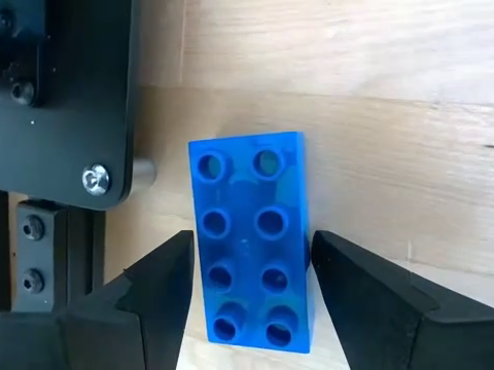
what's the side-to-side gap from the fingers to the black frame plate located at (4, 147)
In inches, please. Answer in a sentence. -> The side offset from the fingertips to the black frame plate located at (4, 147) works out to 3.0 inches left.
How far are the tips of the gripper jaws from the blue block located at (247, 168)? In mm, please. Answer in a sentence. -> Measured at the fingertips, my distance to the blue block located at (247, 168) is 31 millimetres.
